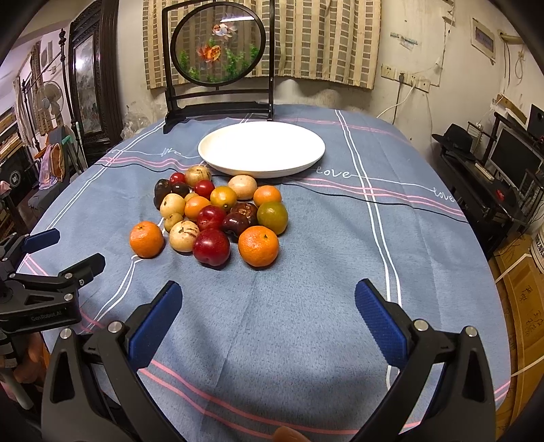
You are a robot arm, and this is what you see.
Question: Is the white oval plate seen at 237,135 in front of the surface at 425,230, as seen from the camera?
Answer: no

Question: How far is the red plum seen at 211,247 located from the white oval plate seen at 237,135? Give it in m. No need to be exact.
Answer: Looks like 0.35 m.

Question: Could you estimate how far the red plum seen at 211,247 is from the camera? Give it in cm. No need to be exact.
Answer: The depth is 21 cm.

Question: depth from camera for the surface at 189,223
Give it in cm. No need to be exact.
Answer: The surface at 189,223 sits about 24 cm away.

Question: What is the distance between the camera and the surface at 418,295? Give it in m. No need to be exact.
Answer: Somewhere near 0.19 m.

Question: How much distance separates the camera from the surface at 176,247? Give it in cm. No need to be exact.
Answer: Depth: 23 cm.

